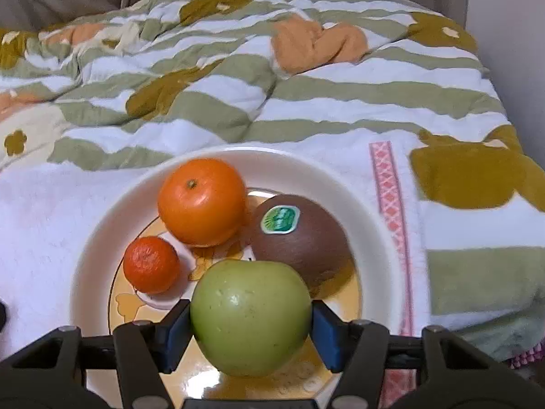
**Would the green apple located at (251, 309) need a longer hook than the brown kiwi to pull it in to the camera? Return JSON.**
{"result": "no"}

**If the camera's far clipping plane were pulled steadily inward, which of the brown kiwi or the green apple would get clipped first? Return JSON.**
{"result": "the brown kiwi"}

